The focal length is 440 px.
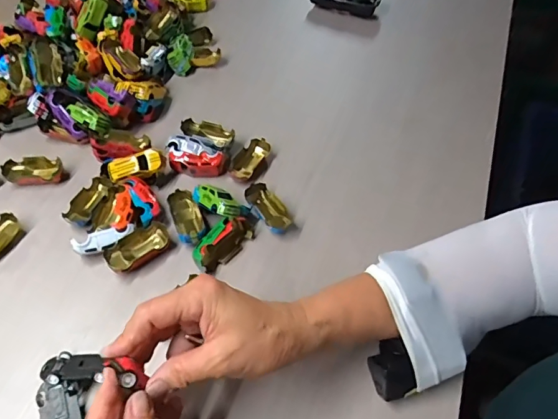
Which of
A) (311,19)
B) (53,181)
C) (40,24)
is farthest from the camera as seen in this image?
(311,19)

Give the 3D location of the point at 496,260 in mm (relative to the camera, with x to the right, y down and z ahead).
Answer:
(174, 41, 371)

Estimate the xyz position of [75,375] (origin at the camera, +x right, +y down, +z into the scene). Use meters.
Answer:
(-0.165, 0.134, 0.350)

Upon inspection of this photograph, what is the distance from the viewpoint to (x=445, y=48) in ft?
2.781

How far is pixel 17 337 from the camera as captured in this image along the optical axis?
0.388m

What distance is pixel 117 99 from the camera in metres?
0.517

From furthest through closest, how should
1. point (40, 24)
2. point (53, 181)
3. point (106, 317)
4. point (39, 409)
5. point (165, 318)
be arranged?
point (40, 24), point (53, 181), point (106, 317), point (39, 409), point (165, 318)

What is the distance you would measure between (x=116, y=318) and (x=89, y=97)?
288 mm

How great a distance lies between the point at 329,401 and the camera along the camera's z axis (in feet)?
1.189

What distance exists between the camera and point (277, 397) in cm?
36.1

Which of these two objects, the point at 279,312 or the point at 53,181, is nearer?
the point at 279,312

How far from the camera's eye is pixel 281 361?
30.9 centimetres

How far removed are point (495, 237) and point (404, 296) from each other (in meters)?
0.101

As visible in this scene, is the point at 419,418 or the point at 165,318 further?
the point at 419,418

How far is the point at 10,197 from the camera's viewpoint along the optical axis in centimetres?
48.7

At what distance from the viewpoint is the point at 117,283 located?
42.7 cm

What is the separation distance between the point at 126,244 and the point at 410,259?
0.269m

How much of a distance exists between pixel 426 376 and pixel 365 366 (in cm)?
4.7

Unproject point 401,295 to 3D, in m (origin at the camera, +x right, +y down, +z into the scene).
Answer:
(0.093, 0.066, 0.348)

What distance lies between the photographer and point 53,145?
53.9 cm

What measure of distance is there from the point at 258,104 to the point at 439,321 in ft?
1.622

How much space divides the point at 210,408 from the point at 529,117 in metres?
0.970

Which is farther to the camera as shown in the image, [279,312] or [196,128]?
[196,128]
